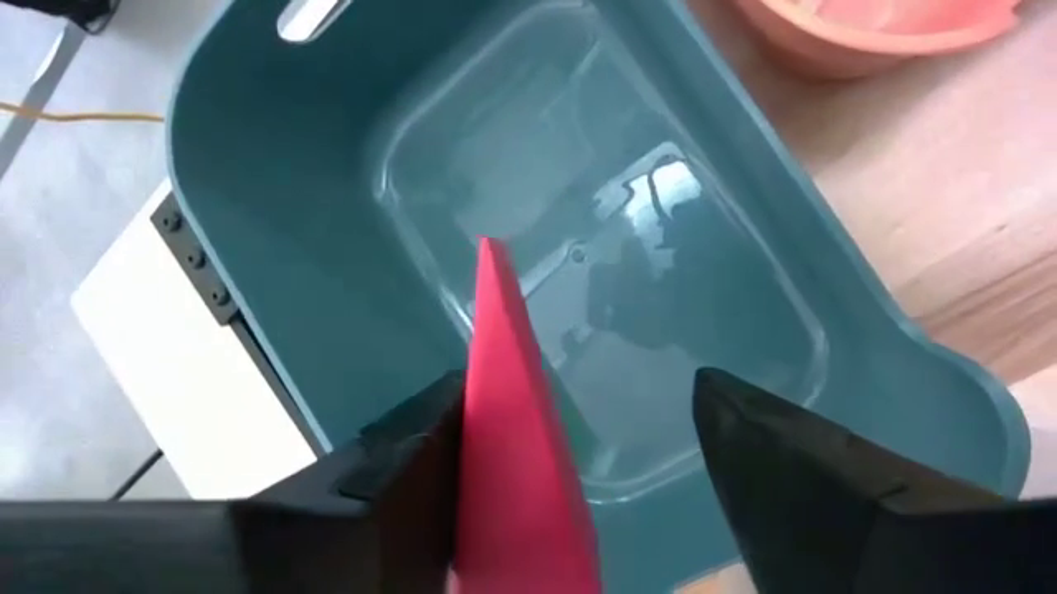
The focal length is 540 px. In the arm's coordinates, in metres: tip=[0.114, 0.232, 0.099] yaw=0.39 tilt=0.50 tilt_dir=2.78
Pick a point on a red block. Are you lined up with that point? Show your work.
Red block: at (497, 380)
Spot straight below the gripper: (582, 395)
Gap right in the image ≈ -0.007 m
Gap up in the image ≈ 0.007 m
Image right, in the arm's axes = (cos(yaw), sin(yaw)) = (cos(0.39), sin(0.39)) = (0.925, 0.380)
Image up, in the arm's axes = (-sin(yaw), cos(yaw)) = (-0.380, 0.925)
Move = gap right × image right + gap up × image up = -0.007 × (0.925, 0.380) + 0.007 × (-0.380, 0.925) = (-0.009, 0.004) m
Goal = tip + move = (0.114, 0.232) + (-0.009, 0.004) = (0.105, 0.236) m
Length of the move = √((-0.009)² + 0.004²) = 0.010 m
Lined up (within 0.02 m)? 0.010 < 0.02, so yes
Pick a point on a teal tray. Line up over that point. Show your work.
Teal tray: at (250, 198)
Spot straight below the gripper: (582, 395)
Gap right in the image ≈ -0.115 m
Gap up in the image ≈ 0.052 m
Image right, in the arm's axes = (cos(yaw), sin(yaw)) = (cos(0.39), sin(0.39)) = (0.925, 0.380)
Image up, in the arm's axes = (-sin(yaw), cos(yaw)) = (-0.380, 0.925)
Move = gap right × image right + gap up × image up = -0.115 × (0.925, 0.380) + 0.052 × (-0.380, 0.925) = (-0.126, 0.004) m
Goal = tip + move = (0.114, 0.232) + (-0.126, 0.004) = (-0.012, 0.236) m
Length of the move = √((-0.126)² + 0.004²) = 0.126 m
Lined up to begin with (within 0.02 m)? 0.126 ≥ 0.02, so no
